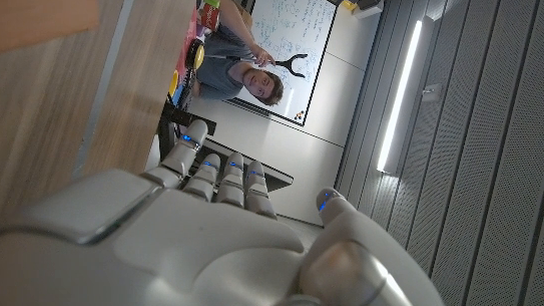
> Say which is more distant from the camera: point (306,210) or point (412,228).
point (306,210)
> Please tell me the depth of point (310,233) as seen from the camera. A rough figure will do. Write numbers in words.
two hundred eighteen centimetres
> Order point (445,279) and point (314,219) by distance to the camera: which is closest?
point (445,279)
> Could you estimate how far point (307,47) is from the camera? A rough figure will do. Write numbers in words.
two hundred thirteen centimetres
